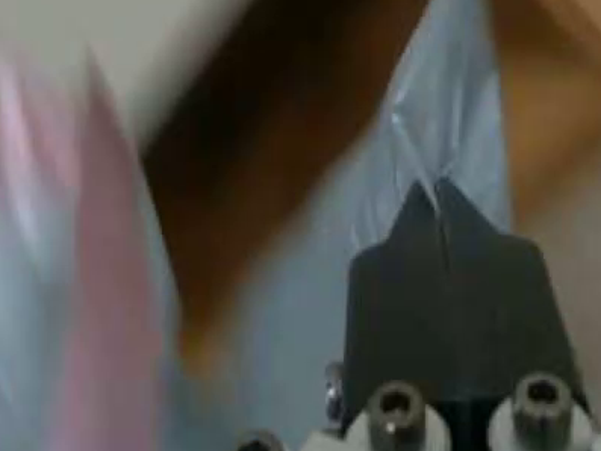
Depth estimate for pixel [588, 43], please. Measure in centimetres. 39.1 centimetres from the camera.
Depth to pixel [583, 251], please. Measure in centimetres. That's 47.7 centimetres.
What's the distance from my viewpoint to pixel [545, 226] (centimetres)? Maybe 50.3 centimetres.
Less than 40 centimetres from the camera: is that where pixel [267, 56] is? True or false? False
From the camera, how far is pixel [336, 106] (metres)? The camera is 0.605 metres from pixel [336, 106].
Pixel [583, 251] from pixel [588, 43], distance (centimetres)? Roughly 12.7 centimetres.
